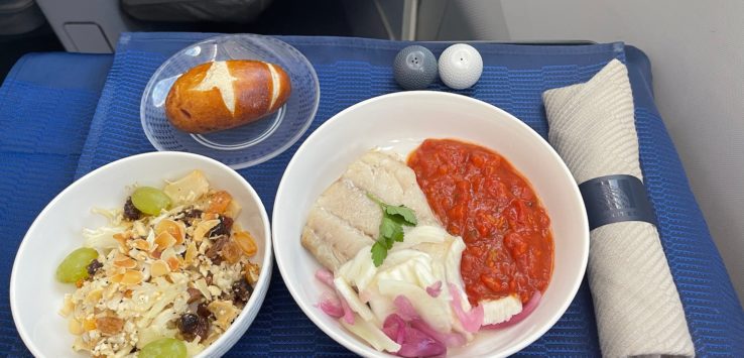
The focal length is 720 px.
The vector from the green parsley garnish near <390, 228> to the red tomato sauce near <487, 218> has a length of 2.1 in.
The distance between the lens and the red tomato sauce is 15.4 in.
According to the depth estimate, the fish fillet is 15.8 in from the camera.
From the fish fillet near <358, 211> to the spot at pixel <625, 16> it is 10.0 in.
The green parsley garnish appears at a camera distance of 15.0 in.
